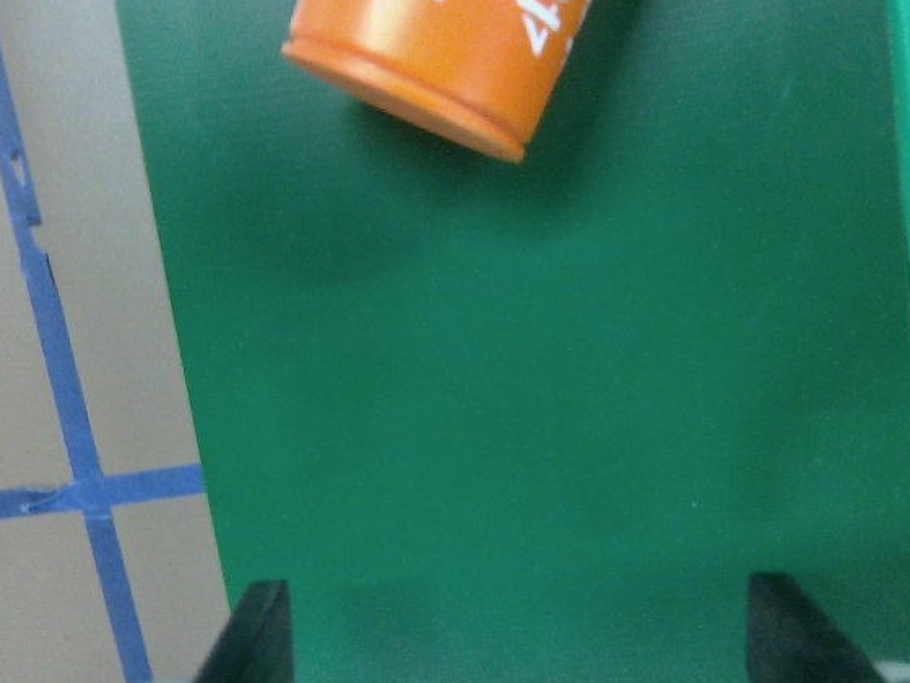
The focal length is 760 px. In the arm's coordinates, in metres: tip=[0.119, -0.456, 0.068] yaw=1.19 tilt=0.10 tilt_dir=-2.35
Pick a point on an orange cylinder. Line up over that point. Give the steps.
Orange cylinder: pixel (446, 28)
Where the gripper would land: (514, 587)
Offset right in the picture ~ -0.009 m
Offset up in the picture ~ 0.108 m
Picture right, in the arm's axes = (cos(yaw), sin(yaw)) = (cos(1.19), sin(1.19)) = (0.372, 0.928)
Picture up, in the arm's axes = (-sin(yaw), cos(yaw)) = (-0.928, 0.372)
Move = offset right * picture right + offset up * picture up = -0.009 * (0.372, 0.928) + 0.108 * (-0.928, 0.372) = (-0.104, 0.032) m
Goal = tip + move = (0.119, -0.456) + (-0.104, 0.032) = (0.015, -0.424) m
Length of the move = sqrt((-0.104)**2 + 0.032**2) = 0.109 m
Lined up before moving (within 0.02 m)? 0.109 >= 0.02, so no
